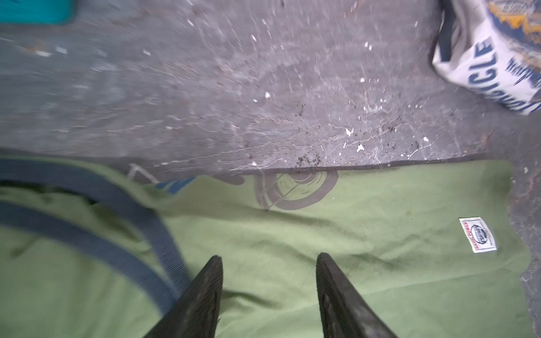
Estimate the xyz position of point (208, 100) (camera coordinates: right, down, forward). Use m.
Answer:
(-0.068, -0.065, 0.209)

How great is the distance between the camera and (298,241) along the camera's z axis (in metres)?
0.205

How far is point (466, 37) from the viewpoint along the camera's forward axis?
26.3 centimetres

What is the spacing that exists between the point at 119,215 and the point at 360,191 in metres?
0.256

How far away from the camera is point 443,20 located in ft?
1.015

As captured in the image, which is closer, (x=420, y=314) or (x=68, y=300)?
(x=68, y=300)

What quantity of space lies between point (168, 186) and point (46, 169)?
0.318ft

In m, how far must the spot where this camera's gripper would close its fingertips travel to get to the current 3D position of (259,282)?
0.114

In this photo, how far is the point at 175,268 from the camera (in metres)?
0.175

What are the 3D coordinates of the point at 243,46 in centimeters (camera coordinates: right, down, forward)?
(-3.2, -13.2, 22.9)

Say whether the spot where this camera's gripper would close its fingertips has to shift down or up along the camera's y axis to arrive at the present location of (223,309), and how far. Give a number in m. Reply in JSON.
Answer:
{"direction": "down", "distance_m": 0.079}

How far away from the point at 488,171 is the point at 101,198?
50.0 centimetres

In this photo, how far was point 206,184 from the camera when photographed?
0.635 ft

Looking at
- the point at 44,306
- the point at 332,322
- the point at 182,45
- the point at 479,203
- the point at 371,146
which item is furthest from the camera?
the point at 479,203

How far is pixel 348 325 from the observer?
5.9 cm

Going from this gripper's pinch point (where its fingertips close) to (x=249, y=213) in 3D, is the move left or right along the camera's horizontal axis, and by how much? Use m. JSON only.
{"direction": "left", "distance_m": 0.021}

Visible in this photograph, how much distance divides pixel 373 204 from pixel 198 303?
228 millimetres

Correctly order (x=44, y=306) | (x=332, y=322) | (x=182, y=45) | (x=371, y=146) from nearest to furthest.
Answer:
(x=332, y=322) < (x=44, y=306) < (x=182, y=45) < (x=371, y=146)

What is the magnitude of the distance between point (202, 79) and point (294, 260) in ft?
0.689

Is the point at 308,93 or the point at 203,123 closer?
the point at 203,123

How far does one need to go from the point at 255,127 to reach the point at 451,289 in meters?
0.313

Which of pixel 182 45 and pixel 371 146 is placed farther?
pixel 371 146

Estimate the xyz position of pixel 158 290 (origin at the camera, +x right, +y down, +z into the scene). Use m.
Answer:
(-0.099, 0.106, 0.168)

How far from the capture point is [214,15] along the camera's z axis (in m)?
0.227

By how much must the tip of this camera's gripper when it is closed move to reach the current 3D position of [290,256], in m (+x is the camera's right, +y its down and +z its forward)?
(0.023, 0.042, 0.107)

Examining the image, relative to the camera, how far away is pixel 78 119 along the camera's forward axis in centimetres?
17.8

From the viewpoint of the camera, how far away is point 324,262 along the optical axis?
86mm
